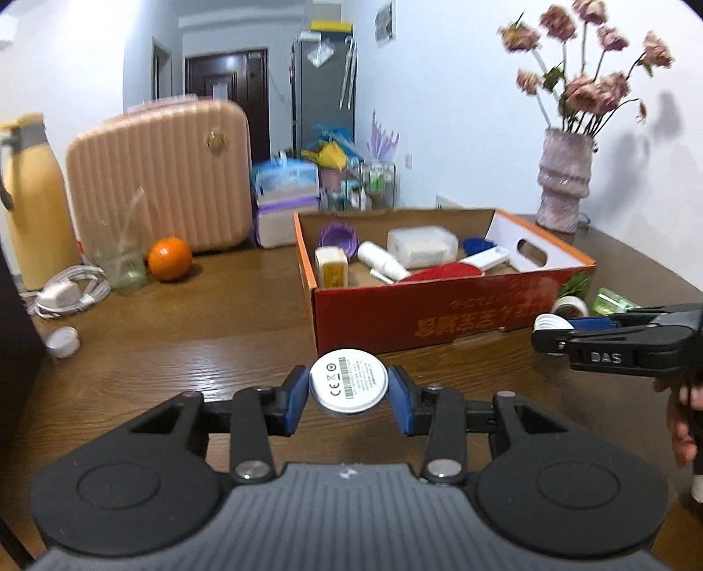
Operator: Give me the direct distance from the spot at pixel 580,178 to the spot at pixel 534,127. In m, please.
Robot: 0.480 metres
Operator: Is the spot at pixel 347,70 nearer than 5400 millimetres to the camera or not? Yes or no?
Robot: yes
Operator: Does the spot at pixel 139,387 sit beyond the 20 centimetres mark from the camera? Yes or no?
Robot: yes
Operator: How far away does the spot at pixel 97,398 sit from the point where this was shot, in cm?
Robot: 21.7 centimetres
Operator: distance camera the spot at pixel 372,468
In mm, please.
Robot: 60 millimetres
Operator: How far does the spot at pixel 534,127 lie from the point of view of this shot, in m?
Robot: 0.902 metres
